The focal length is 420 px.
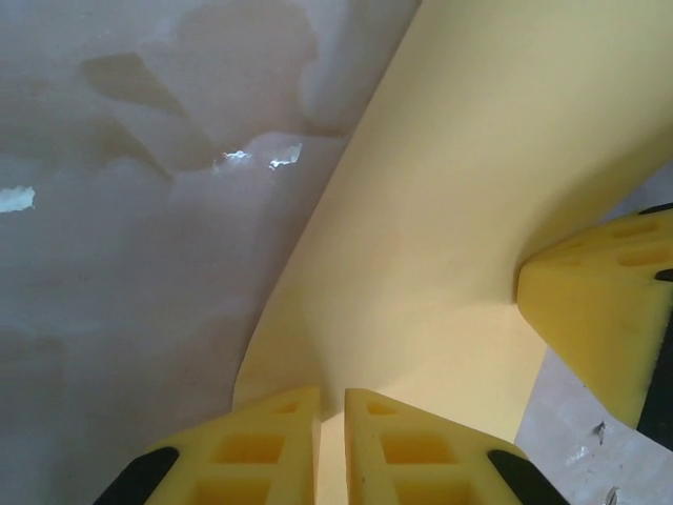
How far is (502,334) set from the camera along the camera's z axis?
116 millimetres

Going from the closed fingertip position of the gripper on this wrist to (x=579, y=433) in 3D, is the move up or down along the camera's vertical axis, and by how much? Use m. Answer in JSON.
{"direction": "down", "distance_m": 0.031}

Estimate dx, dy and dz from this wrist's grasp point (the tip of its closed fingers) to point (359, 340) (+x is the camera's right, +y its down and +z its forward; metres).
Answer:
(0.006, -0.015, 0.002)

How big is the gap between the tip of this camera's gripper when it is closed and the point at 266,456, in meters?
0.03

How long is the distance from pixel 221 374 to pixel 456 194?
0.07m

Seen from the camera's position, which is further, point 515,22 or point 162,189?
point 515,22

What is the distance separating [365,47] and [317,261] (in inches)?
1.71

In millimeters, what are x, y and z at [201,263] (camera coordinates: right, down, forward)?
(-24, 1, 77)

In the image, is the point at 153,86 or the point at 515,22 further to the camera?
the point at 515,22

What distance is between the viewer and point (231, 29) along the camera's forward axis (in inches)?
2.75

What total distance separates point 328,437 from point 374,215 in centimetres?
5.3

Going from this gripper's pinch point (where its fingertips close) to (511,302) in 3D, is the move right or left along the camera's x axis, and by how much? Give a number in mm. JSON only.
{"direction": "right", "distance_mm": 50}

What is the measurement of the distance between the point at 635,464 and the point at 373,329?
0.16 meters

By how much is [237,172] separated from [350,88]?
0.03 m

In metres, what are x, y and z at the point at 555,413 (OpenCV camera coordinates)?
(0.077, 0.054, 0.140)

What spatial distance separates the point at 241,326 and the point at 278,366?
0.042 ft

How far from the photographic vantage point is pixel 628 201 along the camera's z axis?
128 millimetres

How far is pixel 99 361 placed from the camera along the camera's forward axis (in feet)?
0.24

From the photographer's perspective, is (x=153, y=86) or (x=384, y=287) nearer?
(x=153, y=86)

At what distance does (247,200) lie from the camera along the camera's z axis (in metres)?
0.08

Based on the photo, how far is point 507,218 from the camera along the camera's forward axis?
0.351ft

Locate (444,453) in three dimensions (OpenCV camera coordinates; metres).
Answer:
(0.019, 0.033, 0.069)

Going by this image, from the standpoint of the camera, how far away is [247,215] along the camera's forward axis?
0.08 meters

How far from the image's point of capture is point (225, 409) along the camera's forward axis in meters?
0.09

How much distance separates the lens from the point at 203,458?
62 millimetres
